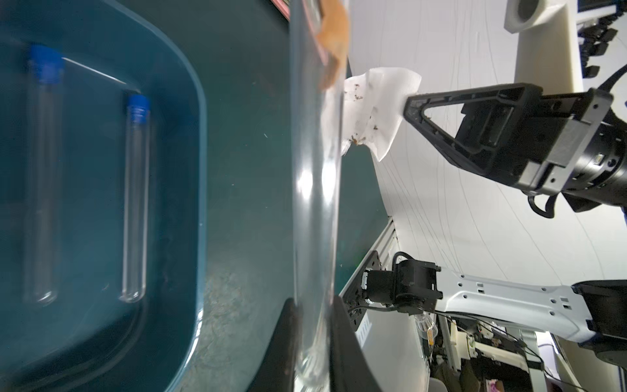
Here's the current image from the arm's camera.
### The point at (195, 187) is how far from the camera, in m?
0.169

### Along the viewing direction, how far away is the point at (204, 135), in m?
0.177

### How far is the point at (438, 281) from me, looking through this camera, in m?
0.400

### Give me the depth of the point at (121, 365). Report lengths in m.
0.159

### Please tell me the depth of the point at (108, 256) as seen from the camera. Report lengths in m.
0.166

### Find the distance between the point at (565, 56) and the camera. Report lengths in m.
0.149

